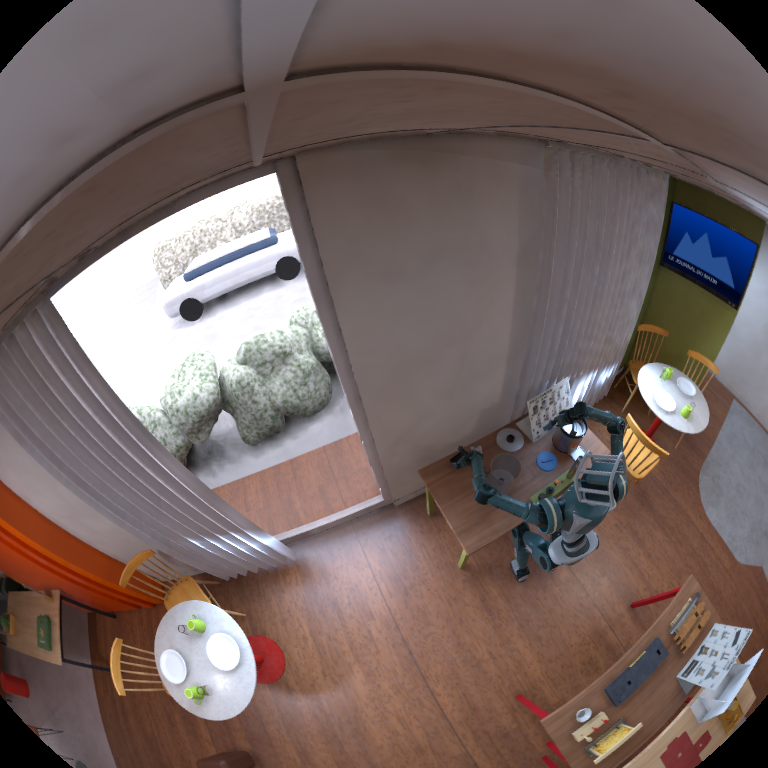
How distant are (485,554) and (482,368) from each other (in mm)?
1419

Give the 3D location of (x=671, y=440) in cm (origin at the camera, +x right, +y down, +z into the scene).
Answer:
(311.6, 61.2, 211.3)

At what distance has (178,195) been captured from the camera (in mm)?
593

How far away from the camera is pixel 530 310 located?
5.083 feet

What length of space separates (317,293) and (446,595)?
2109mm

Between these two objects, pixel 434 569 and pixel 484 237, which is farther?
pixel 434 569

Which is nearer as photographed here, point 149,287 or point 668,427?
point 668,427

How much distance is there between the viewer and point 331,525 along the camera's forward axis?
225.2 centimetres

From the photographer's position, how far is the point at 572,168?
923mm

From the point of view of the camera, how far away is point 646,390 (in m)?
1.80

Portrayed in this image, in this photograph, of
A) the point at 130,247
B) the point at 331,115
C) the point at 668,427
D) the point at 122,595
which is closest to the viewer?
the point at 331,115

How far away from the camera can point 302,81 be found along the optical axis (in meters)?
0.11

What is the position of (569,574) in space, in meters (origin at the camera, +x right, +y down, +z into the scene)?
(1.406, 1.444, 1.624)

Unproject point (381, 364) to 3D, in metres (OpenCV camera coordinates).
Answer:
(-0.011, -0.089, 1.365)

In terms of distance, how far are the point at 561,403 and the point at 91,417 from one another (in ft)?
8.48

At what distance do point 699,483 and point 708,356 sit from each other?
1.31 meters

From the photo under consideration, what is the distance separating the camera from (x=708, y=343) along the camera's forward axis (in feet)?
5.62

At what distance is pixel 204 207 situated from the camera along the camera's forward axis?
11327 millimetres

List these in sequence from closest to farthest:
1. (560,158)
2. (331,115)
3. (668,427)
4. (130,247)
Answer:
(331,115) < (560,158) < (668,427) < (130,247)

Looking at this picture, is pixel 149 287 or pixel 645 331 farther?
pixel 149 287

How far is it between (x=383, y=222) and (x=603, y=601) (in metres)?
2.79

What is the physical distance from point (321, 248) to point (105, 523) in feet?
7.22

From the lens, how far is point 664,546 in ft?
4.78
